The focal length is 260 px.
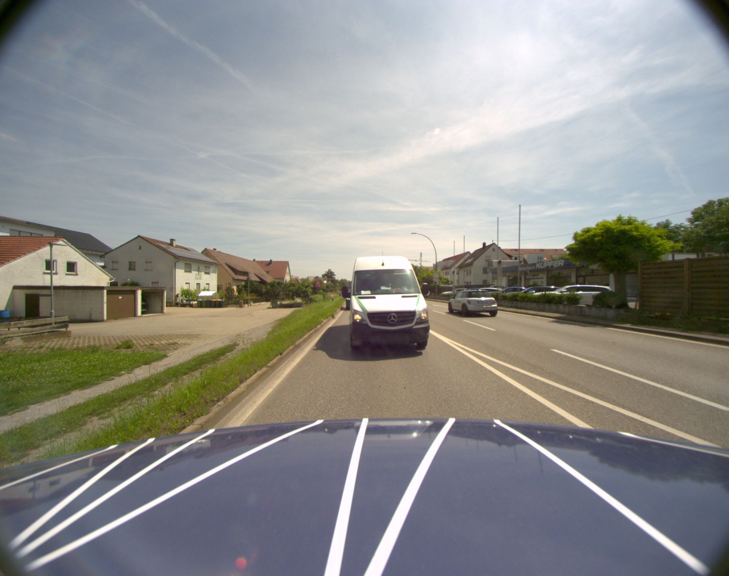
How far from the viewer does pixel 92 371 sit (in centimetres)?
639

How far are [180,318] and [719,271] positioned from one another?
96.2 ft

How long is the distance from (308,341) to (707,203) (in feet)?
249

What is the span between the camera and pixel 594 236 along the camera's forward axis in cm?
1075

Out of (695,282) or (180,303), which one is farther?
(180,303)

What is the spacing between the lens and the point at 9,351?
368 inches

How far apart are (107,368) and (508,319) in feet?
49.7

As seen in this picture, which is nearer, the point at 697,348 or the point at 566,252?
the point at 697,348

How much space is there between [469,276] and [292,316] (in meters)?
51.4

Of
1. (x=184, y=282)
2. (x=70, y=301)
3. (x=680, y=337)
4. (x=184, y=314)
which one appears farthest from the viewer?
(x=184, y=282)

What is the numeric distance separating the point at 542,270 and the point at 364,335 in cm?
3034

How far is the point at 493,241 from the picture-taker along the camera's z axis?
5943 cm

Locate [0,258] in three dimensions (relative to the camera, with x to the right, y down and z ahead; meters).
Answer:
(-25.65, -2.23, 17.96)

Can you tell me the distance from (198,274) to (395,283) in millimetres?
40889

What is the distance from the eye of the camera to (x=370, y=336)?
18.4ft

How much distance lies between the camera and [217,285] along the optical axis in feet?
145

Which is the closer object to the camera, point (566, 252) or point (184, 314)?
point (566, 252)

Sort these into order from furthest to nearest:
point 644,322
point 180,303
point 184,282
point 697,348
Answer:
point 184,282
point 180,303
point 644,322
point 697,348

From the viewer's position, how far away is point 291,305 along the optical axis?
3227 centimetres

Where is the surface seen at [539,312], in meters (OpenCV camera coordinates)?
(10.02, 1.25, 14.79)

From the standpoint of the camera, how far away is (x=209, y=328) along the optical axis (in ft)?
48.6

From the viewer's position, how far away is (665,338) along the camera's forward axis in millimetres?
7216

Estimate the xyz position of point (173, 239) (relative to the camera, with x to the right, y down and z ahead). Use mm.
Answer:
(-28752, -7634, 38337)
